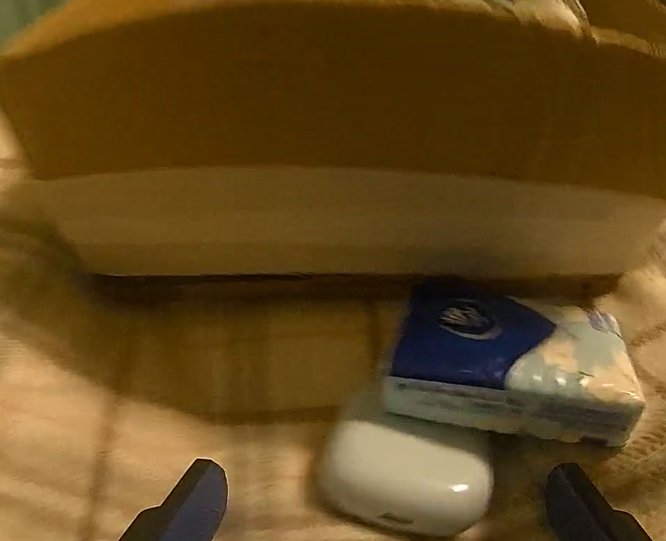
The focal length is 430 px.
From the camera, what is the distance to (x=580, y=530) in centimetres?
7.0

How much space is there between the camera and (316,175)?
0.102 metres

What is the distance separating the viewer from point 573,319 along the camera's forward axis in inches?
4.38

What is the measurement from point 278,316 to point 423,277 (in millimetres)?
54

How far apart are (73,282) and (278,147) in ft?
0.315

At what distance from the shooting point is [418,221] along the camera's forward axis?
0.368ft

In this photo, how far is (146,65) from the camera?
3.13 inches

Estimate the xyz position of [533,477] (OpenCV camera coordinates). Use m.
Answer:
(0.053, 0.054, 0.096)

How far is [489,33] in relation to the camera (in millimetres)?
72

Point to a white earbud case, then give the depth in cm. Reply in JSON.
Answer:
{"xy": [410, 484], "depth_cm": 9.3}

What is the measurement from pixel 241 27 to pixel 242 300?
10.0 cm

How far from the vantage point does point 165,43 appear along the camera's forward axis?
0.250ft

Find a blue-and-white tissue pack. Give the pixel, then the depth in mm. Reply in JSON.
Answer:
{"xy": [515, 373], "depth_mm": 94}

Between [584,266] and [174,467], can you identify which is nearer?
[174,467]

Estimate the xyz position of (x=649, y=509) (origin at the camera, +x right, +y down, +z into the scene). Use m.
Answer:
(0.083, 0.060, 0.077)

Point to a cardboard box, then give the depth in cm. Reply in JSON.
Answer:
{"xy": [332, 101], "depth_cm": 8.7}

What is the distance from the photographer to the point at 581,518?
71 mm

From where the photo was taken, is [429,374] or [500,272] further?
[500,272]

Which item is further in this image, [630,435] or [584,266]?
[584,266]

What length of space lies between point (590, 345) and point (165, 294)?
0.139 m
